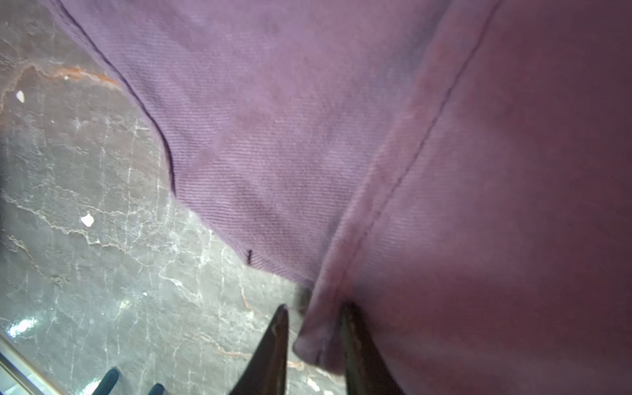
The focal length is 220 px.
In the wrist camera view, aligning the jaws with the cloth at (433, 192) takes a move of 43 mm to the right and 53 mm up.
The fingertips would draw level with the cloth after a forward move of 7 mm.
